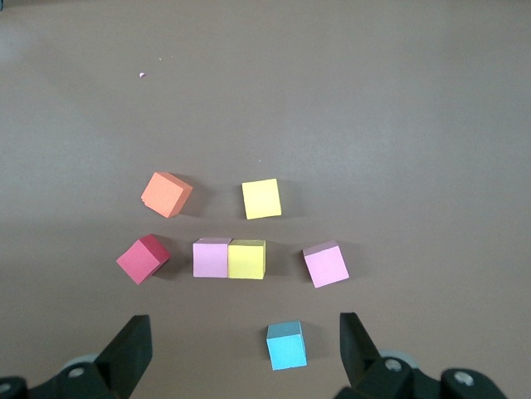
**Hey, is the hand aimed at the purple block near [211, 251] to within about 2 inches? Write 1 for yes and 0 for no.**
0

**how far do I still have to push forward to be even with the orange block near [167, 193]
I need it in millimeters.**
400 millimeters.

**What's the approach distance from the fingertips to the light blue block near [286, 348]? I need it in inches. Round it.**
15 inches.

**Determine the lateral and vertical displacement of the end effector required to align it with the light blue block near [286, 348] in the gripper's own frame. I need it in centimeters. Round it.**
5 centimeters right, 24 centimeters down.

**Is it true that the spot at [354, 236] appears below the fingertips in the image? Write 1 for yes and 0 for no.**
0.

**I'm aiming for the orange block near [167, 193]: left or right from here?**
Left.

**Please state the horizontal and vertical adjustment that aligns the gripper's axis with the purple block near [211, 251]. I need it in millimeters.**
82 millimeters left, 71 millimeters down.

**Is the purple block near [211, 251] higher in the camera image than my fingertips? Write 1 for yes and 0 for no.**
1.

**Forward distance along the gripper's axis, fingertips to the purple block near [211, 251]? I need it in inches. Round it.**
15 inches.

